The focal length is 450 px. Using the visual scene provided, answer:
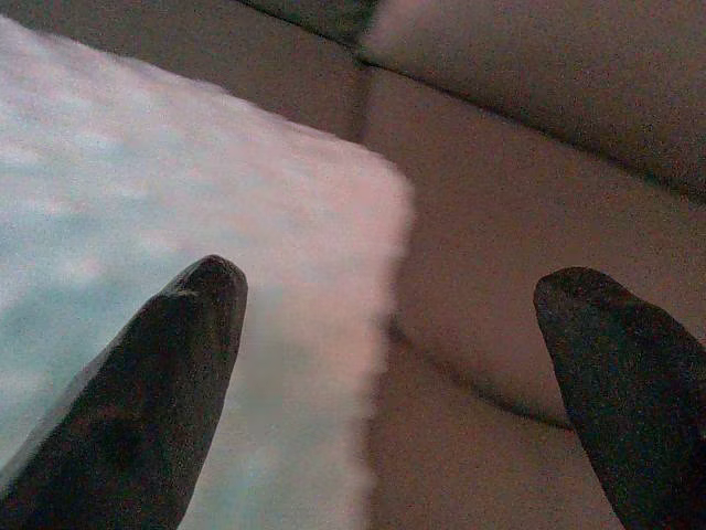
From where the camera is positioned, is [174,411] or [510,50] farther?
[510,50]

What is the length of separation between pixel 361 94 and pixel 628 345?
0.379 m

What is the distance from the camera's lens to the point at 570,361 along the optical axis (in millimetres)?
90

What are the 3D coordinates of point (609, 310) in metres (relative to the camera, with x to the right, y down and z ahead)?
(0.045, 0.009, 0.077)

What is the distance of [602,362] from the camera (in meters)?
0.079

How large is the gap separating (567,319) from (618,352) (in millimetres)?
17

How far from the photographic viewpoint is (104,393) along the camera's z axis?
59 mm

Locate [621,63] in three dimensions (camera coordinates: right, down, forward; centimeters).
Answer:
(24.9, -18.2, 40.6)

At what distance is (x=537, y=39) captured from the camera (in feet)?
1.300

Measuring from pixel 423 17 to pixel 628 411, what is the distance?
41.5 cm

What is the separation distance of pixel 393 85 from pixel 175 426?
0.421 m

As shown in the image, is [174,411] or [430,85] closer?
[174,411]

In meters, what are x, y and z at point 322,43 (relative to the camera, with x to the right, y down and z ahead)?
(-0.028, -0.210, 0.427)

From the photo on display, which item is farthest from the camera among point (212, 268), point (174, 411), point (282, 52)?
point (282, 52)

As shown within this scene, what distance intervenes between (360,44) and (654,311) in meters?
0.439

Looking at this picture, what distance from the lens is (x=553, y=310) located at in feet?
0.313

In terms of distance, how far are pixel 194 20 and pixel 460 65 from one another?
24.5 cm

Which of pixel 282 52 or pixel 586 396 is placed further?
pixel 282 52

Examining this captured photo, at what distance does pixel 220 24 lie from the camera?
37.5 centimetres

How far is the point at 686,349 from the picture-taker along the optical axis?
0.065 meters

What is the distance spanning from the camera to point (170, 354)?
0.067 metres

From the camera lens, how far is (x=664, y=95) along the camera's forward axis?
42.6cm

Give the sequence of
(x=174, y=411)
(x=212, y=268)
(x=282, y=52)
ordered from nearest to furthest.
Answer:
(x=174, y=411), (x=212, y=268), (x=282, y=52)
